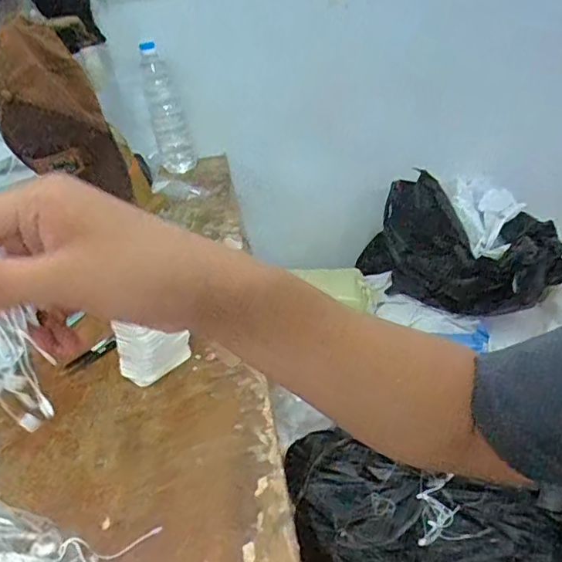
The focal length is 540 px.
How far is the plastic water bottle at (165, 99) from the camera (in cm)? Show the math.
Endpoints: (150, 40), (182, 174)
Physical span: about 29.6 cm
Apparent span = sqrt((182 - 150)^2 + (174 - 40)^2) = 138 px
Distance from the camera = focal length * physical span / apparent span = 540 * 29.6 / 138 = 115.8 cm
